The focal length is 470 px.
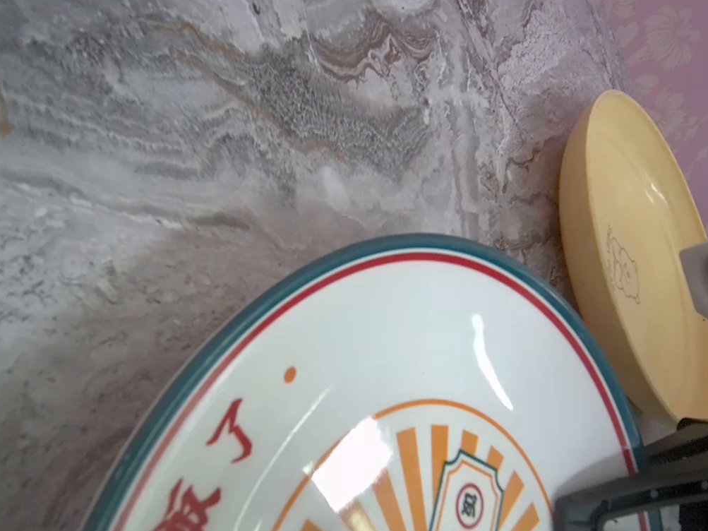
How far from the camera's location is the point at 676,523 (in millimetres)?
174

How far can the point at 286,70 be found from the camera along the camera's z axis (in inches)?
6.68

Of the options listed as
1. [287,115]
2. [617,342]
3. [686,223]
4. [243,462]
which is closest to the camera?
[243,462]

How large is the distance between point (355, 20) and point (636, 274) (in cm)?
24.4

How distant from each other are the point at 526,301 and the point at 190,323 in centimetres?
11.3

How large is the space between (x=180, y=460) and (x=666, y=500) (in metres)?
0.160

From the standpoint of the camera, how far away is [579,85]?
0.356m

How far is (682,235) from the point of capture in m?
0.367

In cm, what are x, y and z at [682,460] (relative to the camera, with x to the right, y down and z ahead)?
(11.7, 6.5, 16.8)

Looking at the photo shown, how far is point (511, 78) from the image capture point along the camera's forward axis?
0.287m

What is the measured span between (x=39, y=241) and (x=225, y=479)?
0.064 m

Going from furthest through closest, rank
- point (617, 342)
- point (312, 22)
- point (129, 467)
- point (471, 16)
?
point (471, 16)
point (617, 342)
point (312, 22)
point (129, 467)

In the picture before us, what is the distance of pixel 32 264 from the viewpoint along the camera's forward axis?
10.2 centimetres

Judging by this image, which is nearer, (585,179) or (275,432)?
(275,432)

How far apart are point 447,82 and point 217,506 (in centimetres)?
20.6

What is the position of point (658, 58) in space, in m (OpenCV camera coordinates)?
(0.288, -0.180, 0.484)

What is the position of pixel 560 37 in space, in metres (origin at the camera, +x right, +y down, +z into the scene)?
(0.143, -0.146, 0.355)

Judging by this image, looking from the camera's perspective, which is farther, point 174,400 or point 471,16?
point 471,16

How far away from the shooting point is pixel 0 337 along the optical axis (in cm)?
9.4

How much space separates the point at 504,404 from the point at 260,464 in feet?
0.314

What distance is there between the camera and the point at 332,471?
12.0 centimetres

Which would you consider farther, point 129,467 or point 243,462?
point 243,462

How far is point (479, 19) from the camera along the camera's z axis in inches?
10.94
